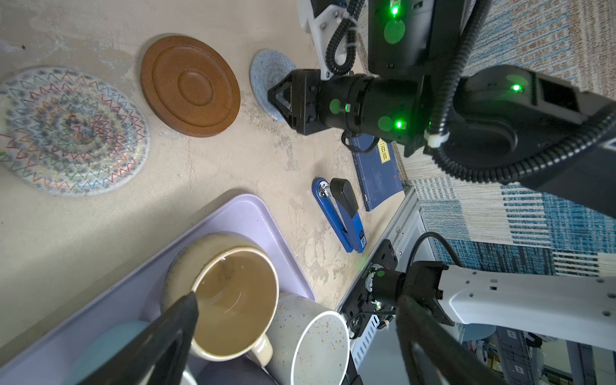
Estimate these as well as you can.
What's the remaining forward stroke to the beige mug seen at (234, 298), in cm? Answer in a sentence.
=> The along-axis distance from the fingertips to the beige mug seen at (234, 298) works out to 9.1 cm.
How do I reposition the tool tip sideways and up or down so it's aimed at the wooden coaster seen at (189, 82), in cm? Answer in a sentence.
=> The planar move that aligns the end effector with the wooden coaster seen at (189, 82) is 12.3 cm to the left and 7.7 cm up.
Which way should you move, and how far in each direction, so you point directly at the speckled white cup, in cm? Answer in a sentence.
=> To point right at the speckled white cup, I need to shift 2.1 cm to the right and 18.3 cm down.
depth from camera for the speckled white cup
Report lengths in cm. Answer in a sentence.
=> The camera sees the speckled white cup at a depth of 26.4 cm.
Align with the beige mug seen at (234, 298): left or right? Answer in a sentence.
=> For alignment with the beige mug seen at (234, 298), the direction of travel is left.
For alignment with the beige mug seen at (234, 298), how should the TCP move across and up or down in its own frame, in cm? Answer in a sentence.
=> Move the gripper 6.8 cm to the left and 11.4 cm down.
